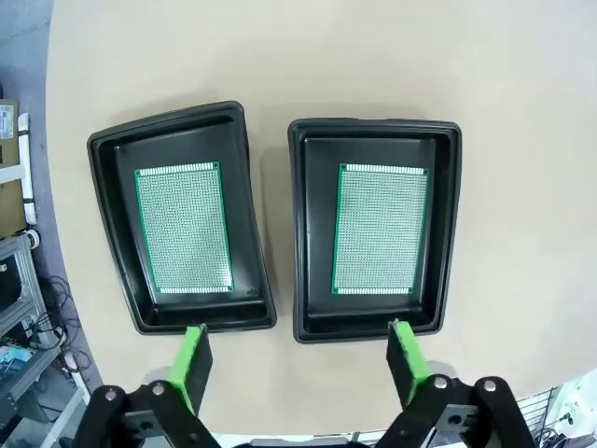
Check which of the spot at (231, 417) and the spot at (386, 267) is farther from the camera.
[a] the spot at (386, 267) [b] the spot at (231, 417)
b
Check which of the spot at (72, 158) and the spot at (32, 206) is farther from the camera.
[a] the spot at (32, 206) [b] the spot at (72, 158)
a
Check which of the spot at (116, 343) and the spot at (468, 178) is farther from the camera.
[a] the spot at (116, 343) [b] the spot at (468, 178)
a
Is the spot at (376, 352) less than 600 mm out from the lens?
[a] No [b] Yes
b
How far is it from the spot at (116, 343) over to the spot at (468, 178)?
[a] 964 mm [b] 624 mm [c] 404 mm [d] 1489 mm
c
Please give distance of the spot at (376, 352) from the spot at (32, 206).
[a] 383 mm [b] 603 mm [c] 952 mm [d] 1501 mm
d
